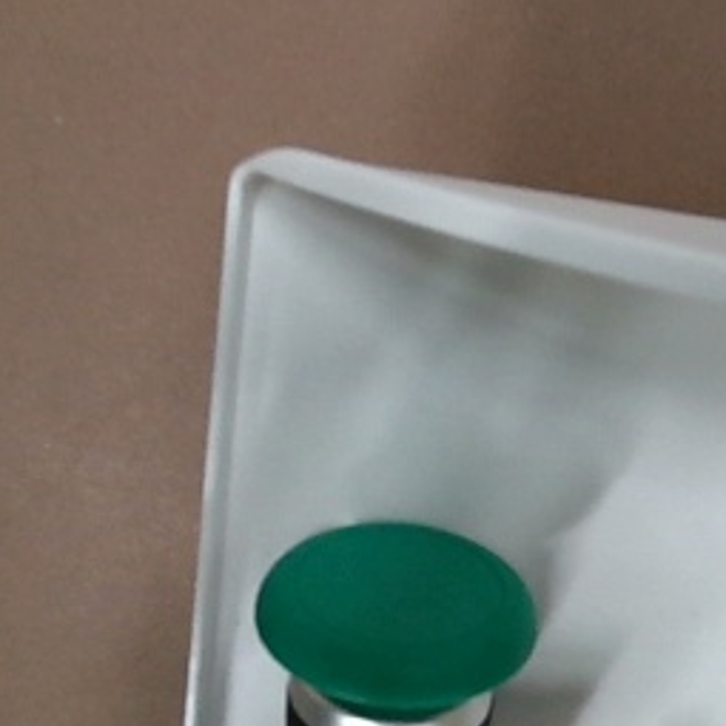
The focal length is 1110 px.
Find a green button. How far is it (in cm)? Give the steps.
Position in the image: (402, 622)
Endpoints: (257, 620), (533, 620)
Span in pixels = 533 − 257 = 276 px
Real span ≈ 3.9 cm
Depth = focal length × real span ÷ span in pixels = 1110 × 3.9 ÷ 276 = 15.7 cm
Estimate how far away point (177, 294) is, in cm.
24.1
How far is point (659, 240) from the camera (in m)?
0.12
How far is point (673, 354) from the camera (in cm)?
16.9
